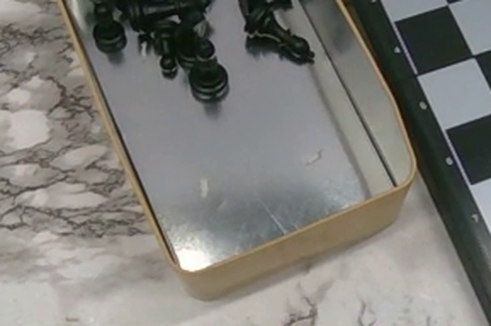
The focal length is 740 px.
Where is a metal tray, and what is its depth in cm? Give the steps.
Location: (274, 172)
Edge pixels: (104, 116), (347, 17)
Span in the image = sqrt((347 - 104)^2 + (116 - 17)^2) = 262 px
Physical span ≈ 13.0 cm
Depth = focal length * physical span / span in the image = 740 * 13.0 / 262 = 36.7 cm
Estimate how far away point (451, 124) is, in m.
0.37
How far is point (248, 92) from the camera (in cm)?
37.6
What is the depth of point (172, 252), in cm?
34.9
